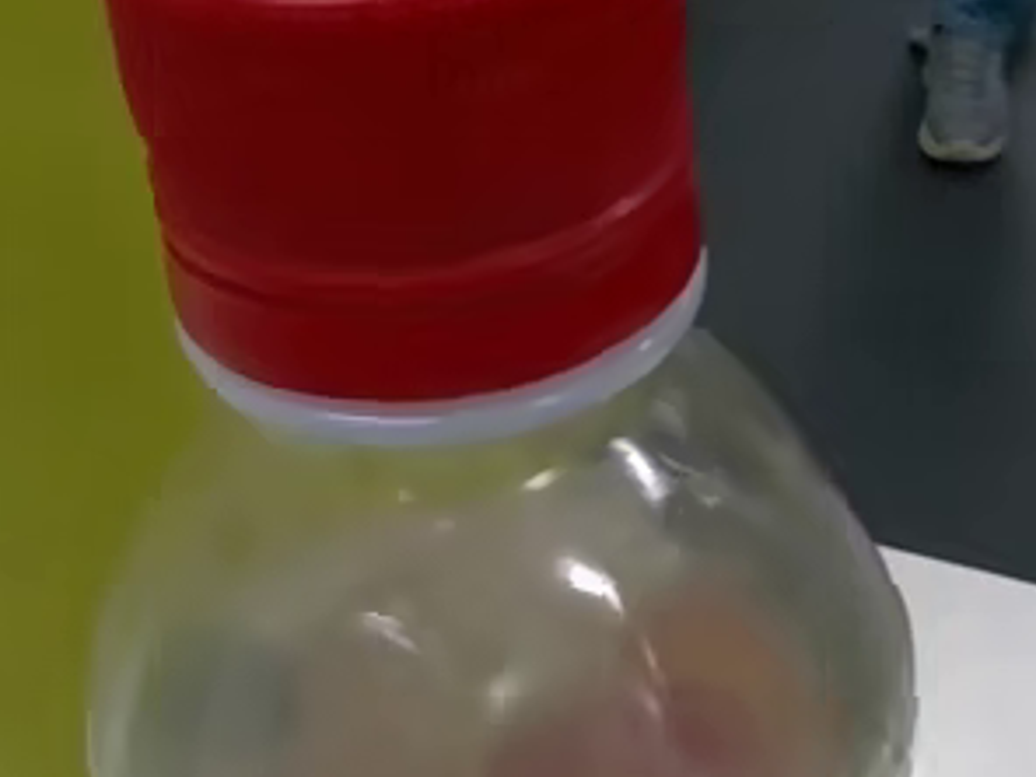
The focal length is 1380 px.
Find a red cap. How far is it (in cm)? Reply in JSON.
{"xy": [397, 99], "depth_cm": 6.4}
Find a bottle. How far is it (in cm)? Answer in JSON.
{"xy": [526, 775], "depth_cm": 8.5}
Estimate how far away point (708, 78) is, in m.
2.006
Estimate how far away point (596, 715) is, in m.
0.085
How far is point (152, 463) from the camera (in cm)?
17.0
